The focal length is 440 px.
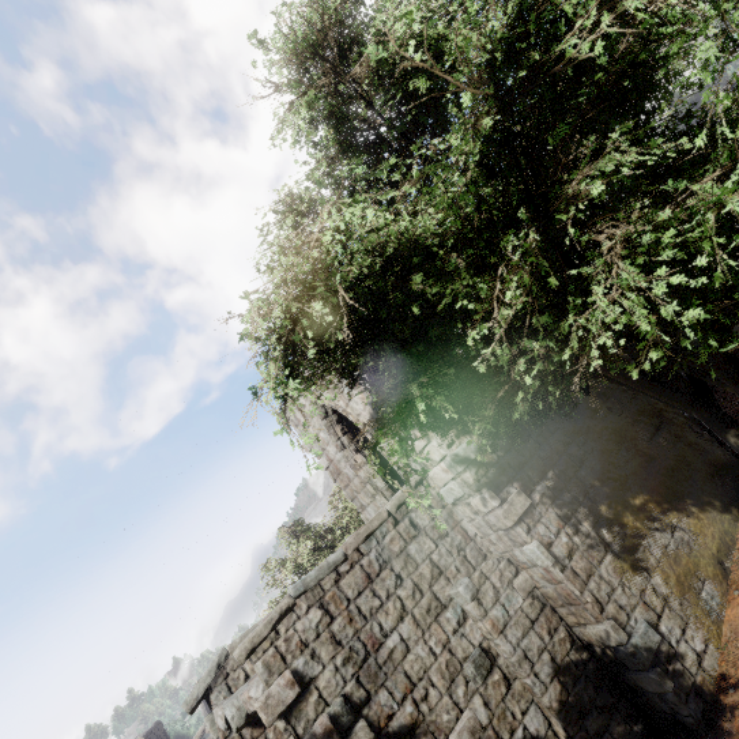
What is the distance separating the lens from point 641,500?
958 centimetres

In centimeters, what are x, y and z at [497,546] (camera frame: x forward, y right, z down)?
(925, 258, 358)

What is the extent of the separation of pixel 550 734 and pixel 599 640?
1.77m

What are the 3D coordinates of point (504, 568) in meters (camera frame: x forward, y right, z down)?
(8.93, 2.62, 3.87)

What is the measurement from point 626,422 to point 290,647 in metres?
8.70

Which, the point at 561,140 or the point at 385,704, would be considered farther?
the point at 385,704

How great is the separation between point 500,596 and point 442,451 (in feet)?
9.36

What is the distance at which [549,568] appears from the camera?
27.5ft

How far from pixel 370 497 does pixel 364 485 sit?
0.41 meters

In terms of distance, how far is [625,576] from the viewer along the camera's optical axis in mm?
8571

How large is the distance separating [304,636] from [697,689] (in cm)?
664

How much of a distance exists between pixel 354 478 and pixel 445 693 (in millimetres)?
5828

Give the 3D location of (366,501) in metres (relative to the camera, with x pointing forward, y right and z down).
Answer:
(13.08, -0.11, 3.85)

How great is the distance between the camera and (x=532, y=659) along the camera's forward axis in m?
8.28

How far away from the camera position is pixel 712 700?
7.84m

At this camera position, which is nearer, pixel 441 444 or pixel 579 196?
pixel 579 196

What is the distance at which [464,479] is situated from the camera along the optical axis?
894 cm

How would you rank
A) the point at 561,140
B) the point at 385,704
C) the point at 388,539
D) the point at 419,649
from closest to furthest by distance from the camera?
the point at 561,140 → the point at 385,704 → the point at 419,649 → the point at 388,539

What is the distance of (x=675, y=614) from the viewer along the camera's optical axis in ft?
27.8

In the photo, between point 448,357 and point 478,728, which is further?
point 478,728

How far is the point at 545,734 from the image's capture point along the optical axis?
8002mm

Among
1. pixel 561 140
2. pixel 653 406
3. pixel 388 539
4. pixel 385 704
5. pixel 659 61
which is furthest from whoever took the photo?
pixel 653 406

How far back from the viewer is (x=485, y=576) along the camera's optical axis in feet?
28.7
